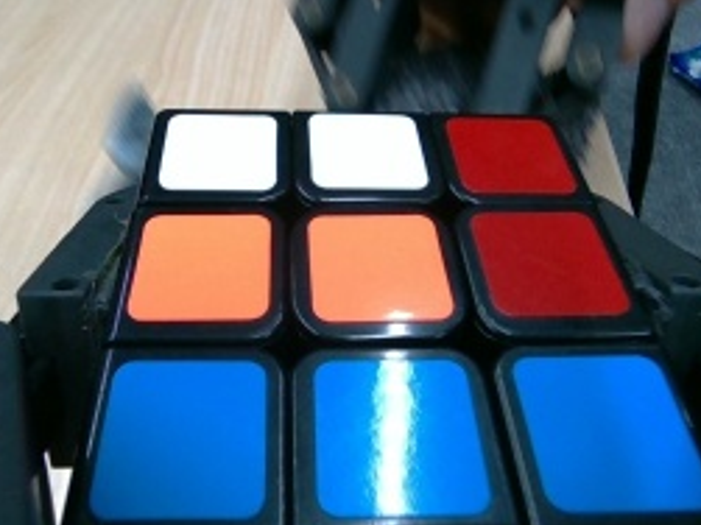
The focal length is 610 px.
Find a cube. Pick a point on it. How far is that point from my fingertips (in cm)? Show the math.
Where the fingertips would meet: pixel (358, 251), depth: about 11.2 cm
Cube: pixel (381, 325), depth: about 7.2 cm
Forward = object depth - fingertip depth = 7.2 - 11.2 = -4.0 cm
Right of the fingertips: about -0.1 cm
Down from the fingertips: about 0.8 cm
Total distance = sqrt(forward^2 + right^2 + down^2) = sqrt((-4.0)^2 + (-0.1)^2 + 0.8^2) = 4.1 cm
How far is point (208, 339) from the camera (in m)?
0.071
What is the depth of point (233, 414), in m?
0.066
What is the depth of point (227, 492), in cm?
6.0
